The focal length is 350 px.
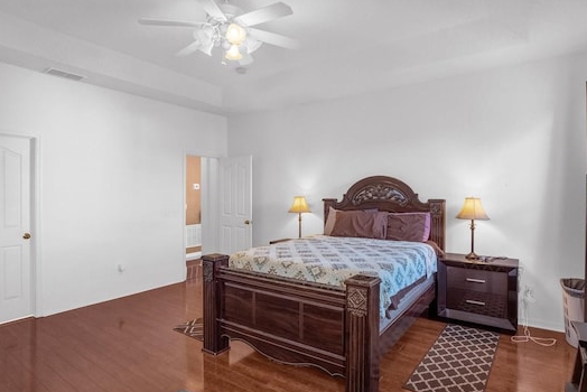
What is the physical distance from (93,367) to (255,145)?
4.02 m

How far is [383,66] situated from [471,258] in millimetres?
2369

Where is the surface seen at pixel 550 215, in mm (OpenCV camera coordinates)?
(2645, 199, 3723)

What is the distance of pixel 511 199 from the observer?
392 centimetres

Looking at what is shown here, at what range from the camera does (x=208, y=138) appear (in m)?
5.98

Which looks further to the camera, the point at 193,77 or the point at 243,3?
the point at 193,77

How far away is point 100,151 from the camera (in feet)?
14.7

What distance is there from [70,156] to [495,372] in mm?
4823

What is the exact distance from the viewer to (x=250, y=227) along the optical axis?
18.9 feet

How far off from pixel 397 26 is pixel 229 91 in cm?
289

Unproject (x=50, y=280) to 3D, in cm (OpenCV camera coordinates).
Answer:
(-278, 97, 401)

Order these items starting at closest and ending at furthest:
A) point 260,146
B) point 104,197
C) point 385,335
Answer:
point 385,335, point 104,197, point 260,146

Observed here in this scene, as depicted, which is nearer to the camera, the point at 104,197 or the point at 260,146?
the point at 104,197

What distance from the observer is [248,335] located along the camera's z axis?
292 cm

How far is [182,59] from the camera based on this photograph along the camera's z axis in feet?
14.0

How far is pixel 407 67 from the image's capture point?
4088mm

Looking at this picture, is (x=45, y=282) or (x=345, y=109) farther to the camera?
(x=345, y=109)

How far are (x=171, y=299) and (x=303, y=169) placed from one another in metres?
2.63

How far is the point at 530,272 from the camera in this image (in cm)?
383

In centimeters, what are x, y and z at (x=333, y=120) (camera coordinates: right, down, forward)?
(58, -111, 520)

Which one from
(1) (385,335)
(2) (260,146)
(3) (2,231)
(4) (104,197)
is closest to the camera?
(1) (385,335)

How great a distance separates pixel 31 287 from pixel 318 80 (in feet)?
13.9

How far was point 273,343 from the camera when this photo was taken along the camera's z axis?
9.06ft
